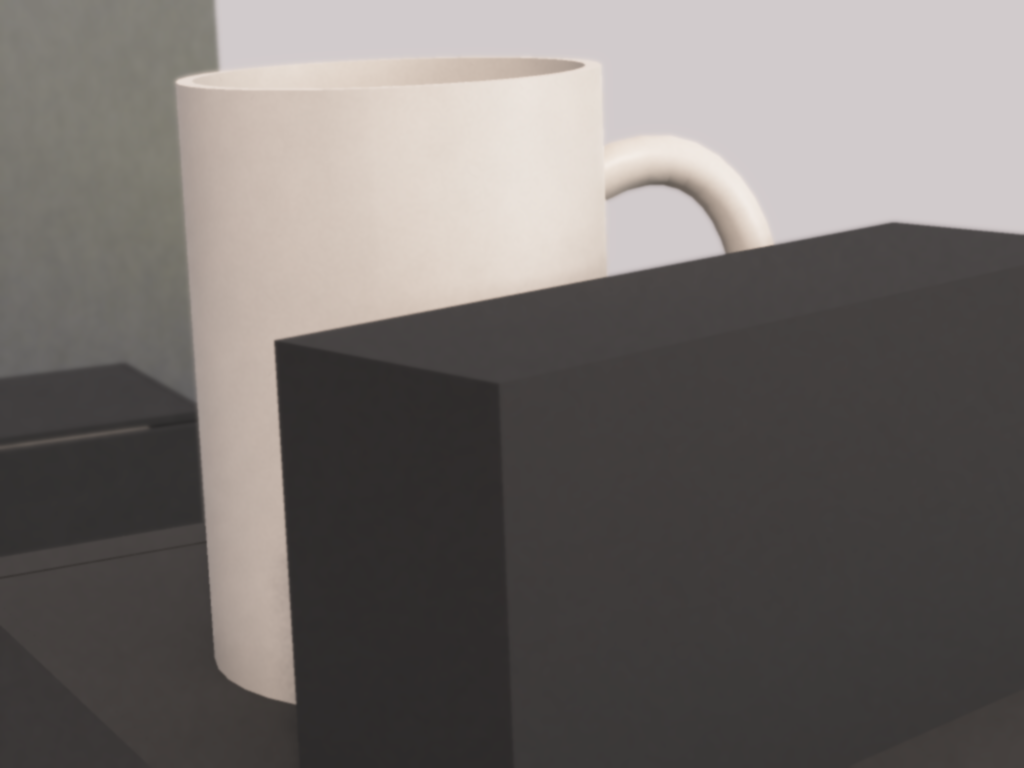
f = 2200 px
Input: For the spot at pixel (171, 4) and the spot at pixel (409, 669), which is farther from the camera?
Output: the spot at pixel (171, 4)
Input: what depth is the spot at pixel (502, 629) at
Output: 12.4 inches
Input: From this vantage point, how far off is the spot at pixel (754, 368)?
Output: 13.5 inches
